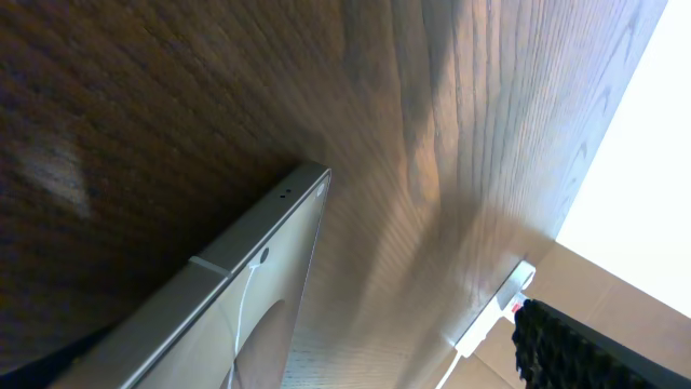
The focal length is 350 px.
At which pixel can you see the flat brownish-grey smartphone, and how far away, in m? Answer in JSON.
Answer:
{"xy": [254, 297], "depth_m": 0.084}

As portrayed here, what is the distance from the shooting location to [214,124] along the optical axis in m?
0.075

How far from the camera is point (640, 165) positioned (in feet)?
1.844

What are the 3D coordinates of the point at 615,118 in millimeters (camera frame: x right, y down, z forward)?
(399, -114, 517)

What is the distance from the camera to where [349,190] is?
126 millimetres

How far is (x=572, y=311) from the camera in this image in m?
0.951

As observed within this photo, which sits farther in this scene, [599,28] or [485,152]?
[599,28]

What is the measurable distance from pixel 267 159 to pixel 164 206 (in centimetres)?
2.7

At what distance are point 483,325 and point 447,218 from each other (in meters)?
0.494

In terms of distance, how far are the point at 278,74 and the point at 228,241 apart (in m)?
0.039

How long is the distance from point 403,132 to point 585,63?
0.210 metres

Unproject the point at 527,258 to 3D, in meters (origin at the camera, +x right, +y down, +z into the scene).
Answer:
(0.373, 0.133, 0.727)

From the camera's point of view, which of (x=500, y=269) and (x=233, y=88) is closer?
(x=233, y=88)

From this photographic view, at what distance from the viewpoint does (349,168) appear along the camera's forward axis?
0.118 m

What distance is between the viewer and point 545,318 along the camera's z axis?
84 mm

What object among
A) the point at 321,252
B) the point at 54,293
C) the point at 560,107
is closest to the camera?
the point at 54,293

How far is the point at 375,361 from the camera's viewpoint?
0.947ft

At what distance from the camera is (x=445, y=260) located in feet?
0.890
